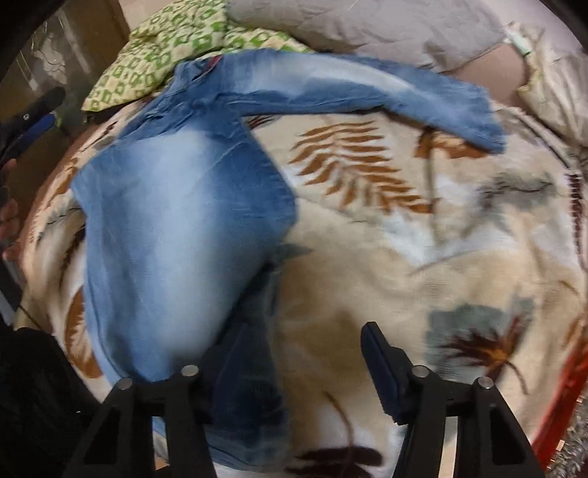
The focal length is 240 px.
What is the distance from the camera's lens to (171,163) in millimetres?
164

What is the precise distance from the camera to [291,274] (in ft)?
0.546

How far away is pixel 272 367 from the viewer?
129 mm

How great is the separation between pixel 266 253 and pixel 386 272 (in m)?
0.083

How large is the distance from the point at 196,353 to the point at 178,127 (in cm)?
27.2

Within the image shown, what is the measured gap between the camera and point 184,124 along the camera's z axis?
25.3 cm

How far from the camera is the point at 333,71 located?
0.281 m

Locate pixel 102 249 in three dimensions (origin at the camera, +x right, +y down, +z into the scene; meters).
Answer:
(-0.119, 0.003, 0.110)

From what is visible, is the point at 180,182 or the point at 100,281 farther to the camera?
the point at 180,182

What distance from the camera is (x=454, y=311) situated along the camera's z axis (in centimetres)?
12.1

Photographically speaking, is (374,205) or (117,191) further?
(374,205)

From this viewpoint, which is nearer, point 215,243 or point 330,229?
point 215,243

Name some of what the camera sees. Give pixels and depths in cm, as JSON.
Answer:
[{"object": "jeans", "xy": [176, 207], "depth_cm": 15.2}, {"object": "blanket", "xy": [433, 268], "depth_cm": 14.3}]

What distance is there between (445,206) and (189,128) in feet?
0.937

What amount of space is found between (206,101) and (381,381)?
0.348 metres

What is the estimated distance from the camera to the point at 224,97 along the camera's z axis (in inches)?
10.81

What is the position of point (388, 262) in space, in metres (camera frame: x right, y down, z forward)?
(0.067, 0.016, 0.157)

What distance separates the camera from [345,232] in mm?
175
